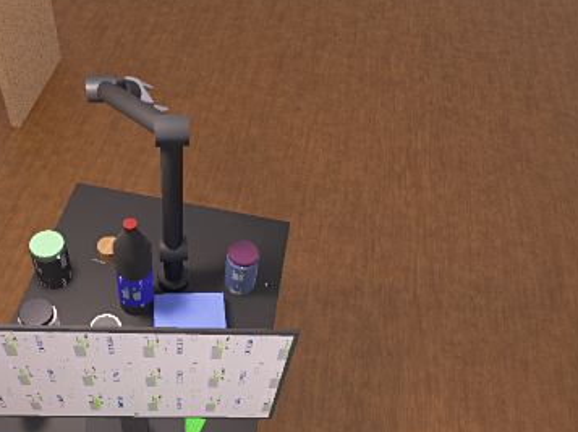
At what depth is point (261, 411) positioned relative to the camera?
1.198 meters

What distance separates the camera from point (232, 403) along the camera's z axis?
3.803 feet

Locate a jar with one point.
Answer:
[242, 267]

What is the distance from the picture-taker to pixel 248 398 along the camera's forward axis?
1.146 m

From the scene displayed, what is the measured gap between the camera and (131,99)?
1300mm

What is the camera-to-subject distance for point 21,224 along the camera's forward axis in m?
2.526

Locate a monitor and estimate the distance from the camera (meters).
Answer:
[123, 382], 1.058 meters

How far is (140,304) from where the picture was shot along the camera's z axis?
144.6 centimetres

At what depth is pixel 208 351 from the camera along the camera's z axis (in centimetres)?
99.2

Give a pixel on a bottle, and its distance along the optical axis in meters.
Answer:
(133,269), 1.332 meters

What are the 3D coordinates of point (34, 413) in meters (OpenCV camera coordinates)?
(-0.508, 0.394, 1.136)

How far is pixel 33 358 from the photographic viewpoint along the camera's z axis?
96.7 cm

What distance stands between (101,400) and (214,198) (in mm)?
1736

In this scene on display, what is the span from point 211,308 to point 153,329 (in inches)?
22.12

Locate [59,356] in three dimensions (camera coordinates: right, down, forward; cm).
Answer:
(-38.8, 23.7, 96.9)

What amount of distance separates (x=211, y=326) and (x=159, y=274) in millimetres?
203
